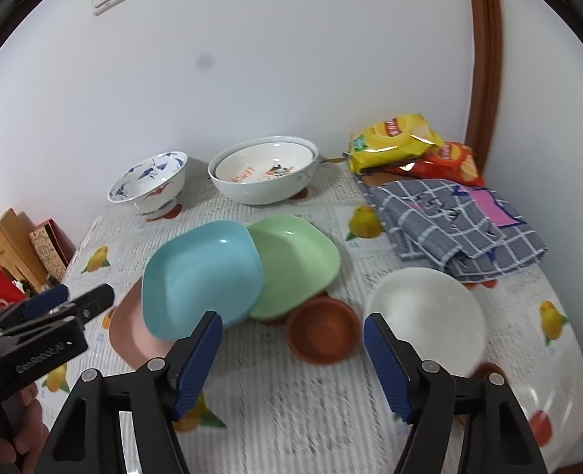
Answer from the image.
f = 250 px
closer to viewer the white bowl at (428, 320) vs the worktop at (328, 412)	the worktop
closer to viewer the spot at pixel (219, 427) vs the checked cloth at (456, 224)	the spot at pixel (219, 427)
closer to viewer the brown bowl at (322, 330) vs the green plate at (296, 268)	the brown bowl
